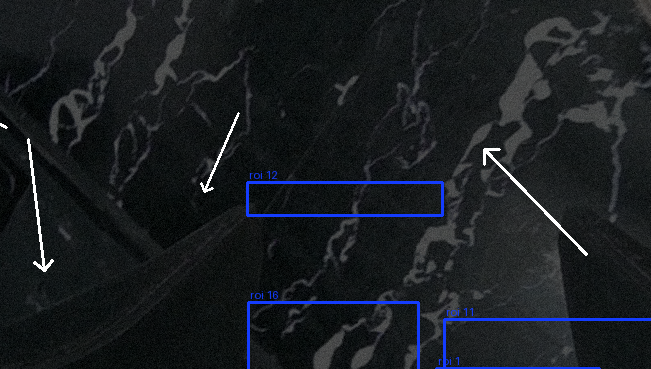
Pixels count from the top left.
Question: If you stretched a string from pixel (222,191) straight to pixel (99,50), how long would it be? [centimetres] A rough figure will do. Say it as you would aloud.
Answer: Eleven centimetres

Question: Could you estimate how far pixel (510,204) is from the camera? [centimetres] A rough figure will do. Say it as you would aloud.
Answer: Thirty centimetres

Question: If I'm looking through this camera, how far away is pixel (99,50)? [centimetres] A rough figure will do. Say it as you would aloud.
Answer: Forty centimetres

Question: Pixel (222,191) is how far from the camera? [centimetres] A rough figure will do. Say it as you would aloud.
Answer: Thirty-seven centimetres

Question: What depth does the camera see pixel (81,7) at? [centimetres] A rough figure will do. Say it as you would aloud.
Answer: Forty centimetres

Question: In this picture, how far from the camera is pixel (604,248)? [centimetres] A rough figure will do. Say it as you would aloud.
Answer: Eleven centimetres

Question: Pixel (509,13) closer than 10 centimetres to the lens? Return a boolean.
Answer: False

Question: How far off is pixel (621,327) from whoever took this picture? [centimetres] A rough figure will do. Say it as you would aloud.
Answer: Ten centimetres

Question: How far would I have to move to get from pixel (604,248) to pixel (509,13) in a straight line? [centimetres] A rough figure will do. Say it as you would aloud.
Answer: Twenty centimetres

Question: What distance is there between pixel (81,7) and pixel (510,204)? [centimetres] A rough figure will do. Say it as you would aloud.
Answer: Twenty-six centimetres

